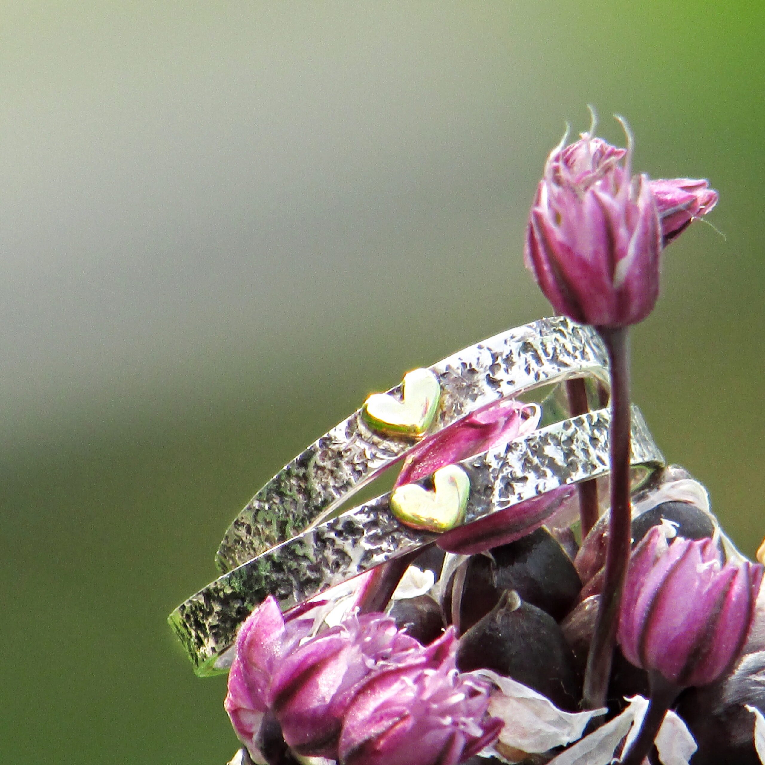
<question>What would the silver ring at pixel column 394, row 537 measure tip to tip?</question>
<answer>Probably 0.020 m.</answer>
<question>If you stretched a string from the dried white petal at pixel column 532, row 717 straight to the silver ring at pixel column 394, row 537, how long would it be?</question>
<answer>About 0.009 m, straight-line.</answer>
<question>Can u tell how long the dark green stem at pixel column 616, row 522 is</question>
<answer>That's around 0.013 m.</answer>
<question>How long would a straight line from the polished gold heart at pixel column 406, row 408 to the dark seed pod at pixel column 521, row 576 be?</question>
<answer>Looks like 0.009 m.</answer>
